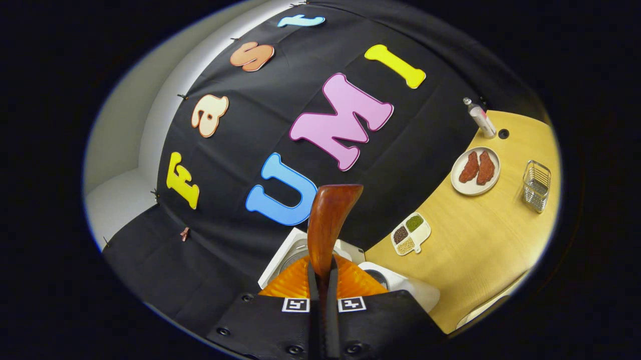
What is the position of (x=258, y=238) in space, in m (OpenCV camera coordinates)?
(-0.338, 0.331, 0.761)

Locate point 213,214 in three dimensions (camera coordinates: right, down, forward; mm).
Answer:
(-596, 195, 720)

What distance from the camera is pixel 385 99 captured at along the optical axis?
20.44 inches

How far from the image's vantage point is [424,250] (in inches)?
16.02

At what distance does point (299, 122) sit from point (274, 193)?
35.8 centimetres

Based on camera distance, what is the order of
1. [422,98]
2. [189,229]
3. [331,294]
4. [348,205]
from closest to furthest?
1. [331,294]
2. [348,205]
3. [422,98]
4. [189,229]

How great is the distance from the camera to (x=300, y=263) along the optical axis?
116mm

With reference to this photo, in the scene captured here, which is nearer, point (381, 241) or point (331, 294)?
point (331, 294)

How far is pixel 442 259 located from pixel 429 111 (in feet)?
2.153

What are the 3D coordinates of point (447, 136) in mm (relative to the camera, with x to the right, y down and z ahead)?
(589, -251, 535)

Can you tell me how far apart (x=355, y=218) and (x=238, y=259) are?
2.422ft

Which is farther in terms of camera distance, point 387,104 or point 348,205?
point 387,104

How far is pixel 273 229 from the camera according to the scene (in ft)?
2.455

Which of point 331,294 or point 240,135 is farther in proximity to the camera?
point 240,135

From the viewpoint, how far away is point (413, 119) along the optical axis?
1.754 feet

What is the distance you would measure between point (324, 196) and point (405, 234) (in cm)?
57.8

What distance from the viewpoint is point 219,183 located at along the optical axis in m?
0.680

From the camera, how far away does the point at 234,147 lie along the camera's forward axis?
618 mm

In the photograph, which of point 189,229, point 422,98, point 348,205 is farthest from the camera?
point 189,229

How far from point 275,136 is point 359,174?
1.242ft

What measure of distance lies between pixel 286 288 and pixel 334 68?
2.413ft

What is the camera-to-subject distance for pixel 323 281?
0.098 m

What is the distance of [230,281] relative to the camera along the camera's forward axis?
75.7cm
